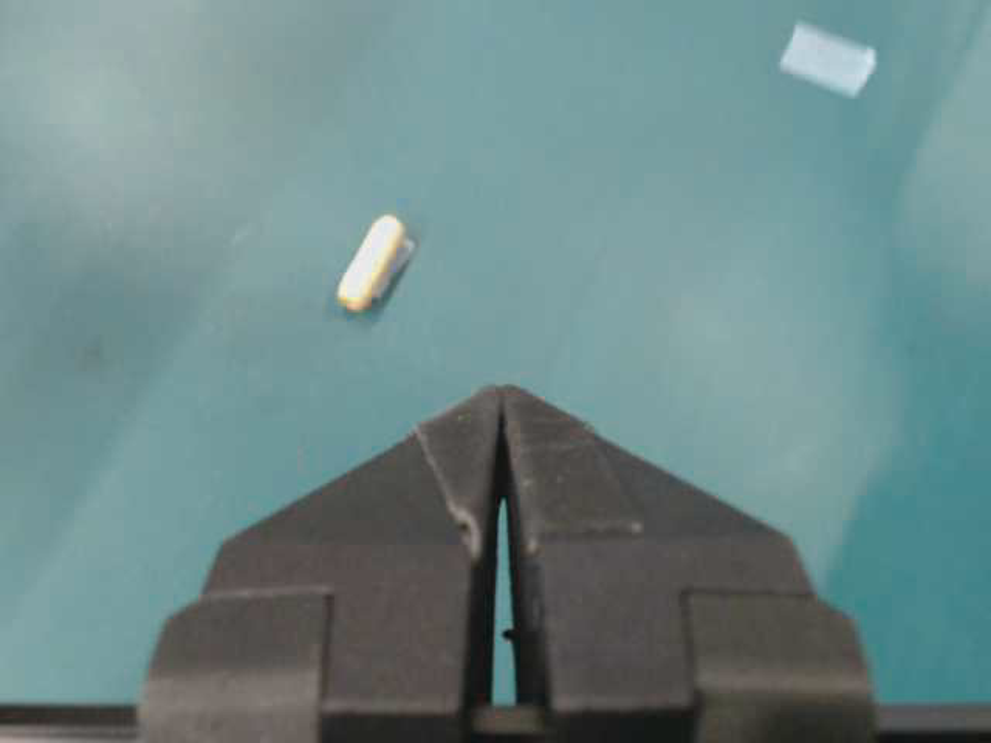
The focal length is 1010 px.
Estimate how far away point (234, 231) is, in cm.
23.3
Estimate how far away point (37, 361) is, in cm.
21.4
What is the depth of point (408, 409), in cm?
22.6
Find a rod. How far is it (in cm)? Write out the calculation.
Pixel: (375, 262)
Endpoints: (352, 309), (400, 223)
Size in pixels = sqrt((400 - 352)^2 + (309 - 223)^2) = 98 px
Actual size: about 2.4 cm
Depth = focal length * actual size / size in pixels = 1010 * 2.4 / 98 = 24.7 cm
